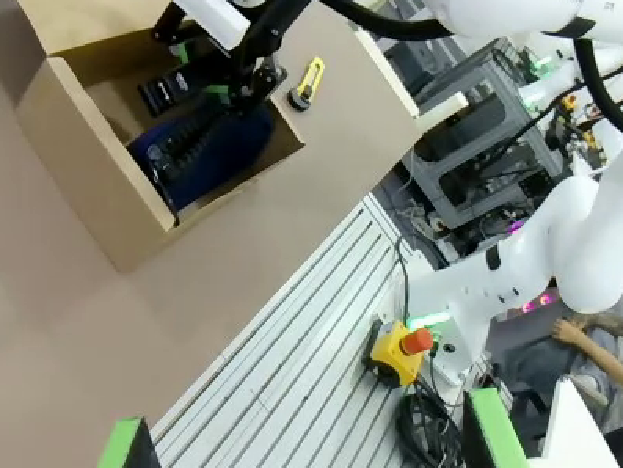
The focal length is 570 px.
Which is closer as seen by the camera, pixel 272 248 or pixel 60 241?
pixel 60 241

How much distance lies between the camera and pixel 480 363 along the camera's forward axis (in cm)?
110.1

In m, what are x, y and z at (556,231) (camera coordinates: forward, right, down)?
(0.843, 0.386, -0.006)

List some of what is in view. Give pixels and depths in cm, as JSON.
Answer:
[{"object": "box", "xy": [87, 170], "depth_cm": 45.5}]

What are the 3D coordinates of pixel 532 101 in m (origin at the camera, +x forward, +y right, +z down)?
(2.327, 0.968, -0.585)

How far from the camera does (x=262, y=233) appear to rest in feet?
2.126

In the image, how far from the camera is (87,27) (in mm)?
464

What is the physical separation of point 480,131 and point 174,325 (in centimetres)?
218.5

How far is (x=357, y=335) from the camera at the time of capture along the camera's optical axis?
0.901m

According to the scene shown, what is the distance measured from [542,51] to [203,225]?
9.925 feet

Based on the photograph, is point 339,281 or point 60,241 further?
point 339,281

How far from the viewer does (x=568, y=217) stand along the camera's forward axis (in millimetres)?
831

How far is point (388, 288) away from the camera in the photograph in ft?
3.294

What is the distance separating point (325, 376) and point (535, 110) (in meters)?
1.940

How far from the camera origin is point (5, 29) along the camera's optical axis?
1.621 ft

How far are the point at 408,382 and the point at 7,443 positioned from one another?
65.4 centimetres

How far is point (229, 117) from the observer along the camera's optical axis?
0.528 m

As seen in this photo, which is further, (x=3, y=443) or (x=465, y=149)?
(x=465, y=149)
